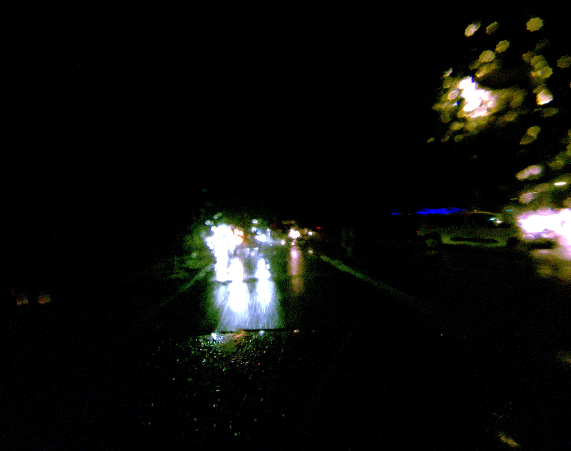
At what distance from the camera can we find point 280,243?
644 inches

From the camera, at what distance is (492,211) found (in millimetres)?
22773

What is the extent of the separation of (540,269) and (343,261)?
19.4 feet

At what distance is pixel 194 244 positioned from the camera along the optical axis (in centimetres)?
1710

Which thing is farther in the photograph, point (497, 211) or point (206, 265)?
point (497, 211)

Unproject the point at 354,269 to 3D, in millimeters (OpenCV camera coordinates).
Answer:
(2282, 1393, 6733)

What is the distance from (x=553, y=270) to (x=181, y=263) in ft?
43.2

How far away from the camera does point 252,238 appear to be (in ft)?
39.1

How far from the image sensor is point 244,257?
37.4 feet

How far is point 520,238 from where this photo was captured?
8243mm

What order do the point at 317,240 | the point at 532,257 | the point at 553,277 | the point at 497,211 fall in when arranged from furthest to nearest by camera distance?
the point at 497,211, the point at 317,240, the point at 532,257, the point at 553,277

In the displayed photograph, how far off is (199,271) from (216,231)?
711 inches

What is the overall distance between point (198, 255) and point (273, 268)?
5574 millimetres

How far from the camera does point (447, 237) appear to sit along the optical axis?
981cm

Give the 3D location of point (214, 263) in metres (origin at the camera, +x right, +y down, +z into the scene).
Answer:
(-3.35, 1.64, 9.24)

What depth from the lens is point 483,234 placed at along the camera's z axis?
8802 mm

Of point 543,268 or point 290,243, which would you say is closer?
point 543,268

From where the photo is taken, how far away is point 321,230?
38.1 metres

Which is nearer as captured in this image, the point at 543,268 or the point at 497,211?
the point at 543,268

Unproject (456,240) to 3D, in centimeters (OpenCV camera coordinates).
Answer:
(808, 62, 956)

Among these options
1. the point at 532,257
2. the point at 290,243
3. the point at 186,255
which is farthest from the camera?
the point at 290,243

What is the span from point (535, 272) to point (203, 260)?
11.7m

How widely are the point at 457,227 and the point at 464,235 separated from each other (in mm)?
1054
